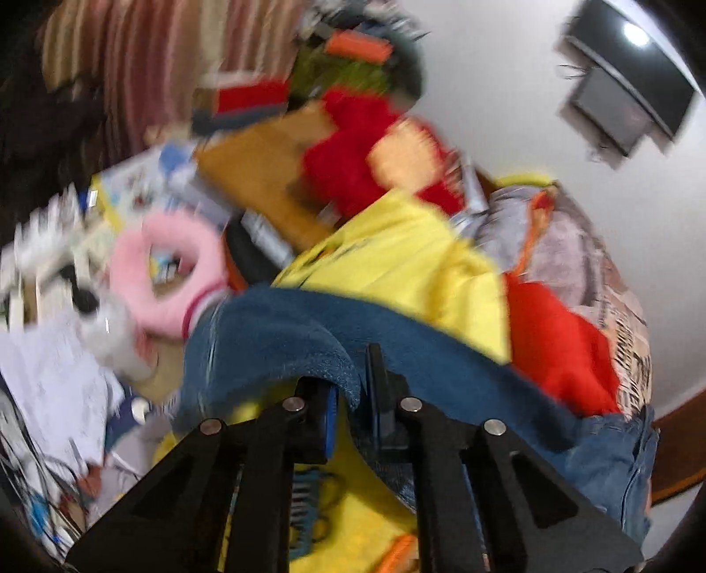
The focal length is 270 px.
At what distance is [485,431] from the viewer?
0.199 feet

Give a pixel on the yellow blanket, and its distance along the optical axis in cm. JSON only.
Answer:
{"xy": [397, 260], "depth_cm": 23.4}

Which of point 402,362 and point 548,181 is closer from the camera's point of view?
point 402,362

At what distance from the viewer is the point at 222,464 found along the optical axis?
5.3 cm

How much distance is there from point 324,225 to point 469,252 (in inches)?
7.39

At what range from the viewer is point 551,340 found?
0.746 feet

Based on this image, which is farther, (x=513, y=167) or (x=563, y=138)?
(x=513, y=167)

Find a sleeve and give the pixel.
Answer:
[282,339]

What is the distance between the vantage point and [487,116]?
1.06 metres

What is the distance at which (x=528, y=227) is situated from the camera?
0.44 metres

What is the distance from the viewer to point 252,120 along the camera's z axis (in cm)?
65.4

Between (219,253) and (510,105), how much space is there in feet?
4.63

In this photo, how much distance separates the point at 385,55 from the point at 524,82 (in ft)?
2.25

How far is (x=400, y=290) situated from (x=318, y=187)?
173mm

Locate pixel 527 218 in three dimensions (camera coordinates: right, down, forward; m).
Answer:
(0.344, -0.129, 0.446)

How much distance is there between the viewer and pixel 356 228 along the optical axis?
0.967 feet

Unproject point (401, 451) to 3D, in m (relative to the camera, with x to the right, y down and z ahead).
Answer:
(0.013, 0.046, 0.063)

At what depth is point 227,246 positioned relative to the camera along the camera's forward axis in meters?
0.32

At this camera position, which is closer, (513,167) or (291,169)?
(291,169)
